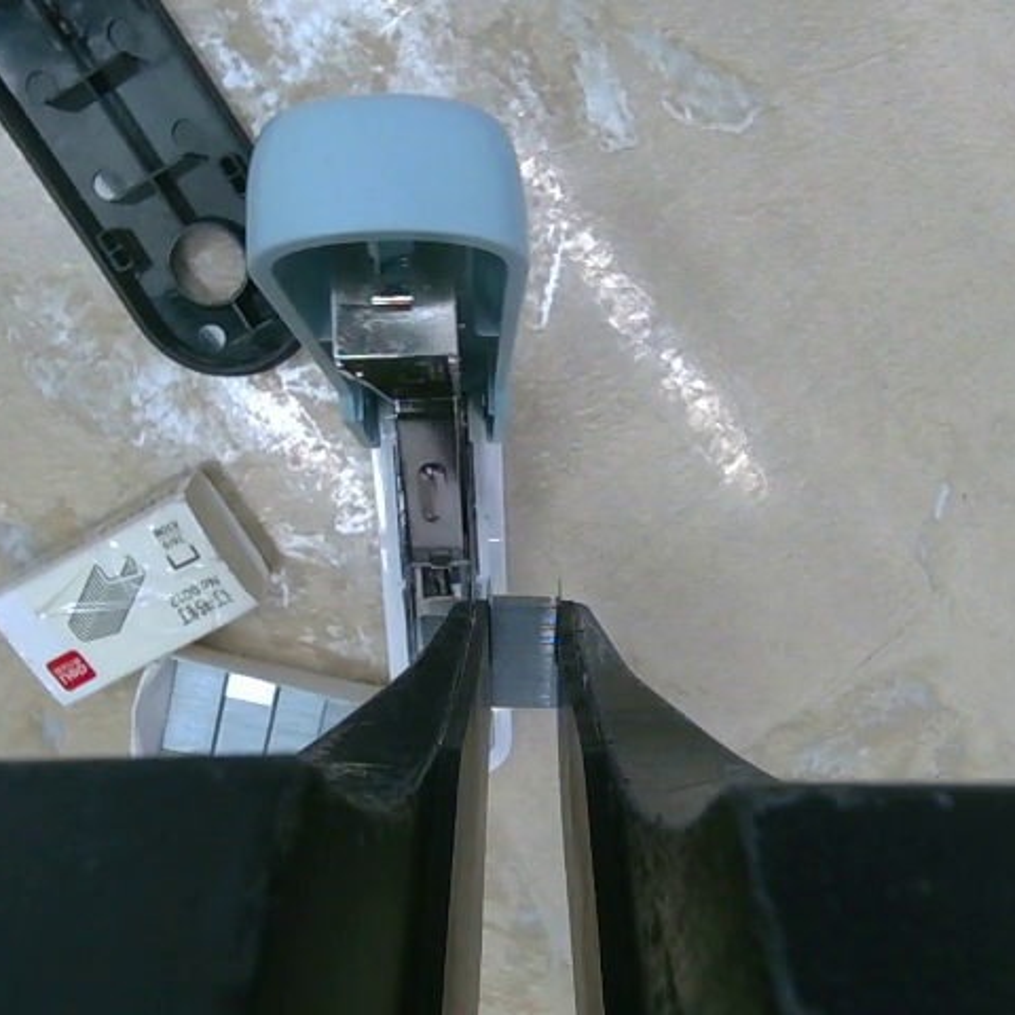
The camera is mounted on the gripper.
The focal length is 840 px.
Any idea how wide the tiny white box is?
approximately 3.2 centimeters
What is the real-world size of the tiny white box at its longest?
approximately 5.6 centimeters
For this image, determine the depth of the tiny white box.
approximately 18.3 centimeters
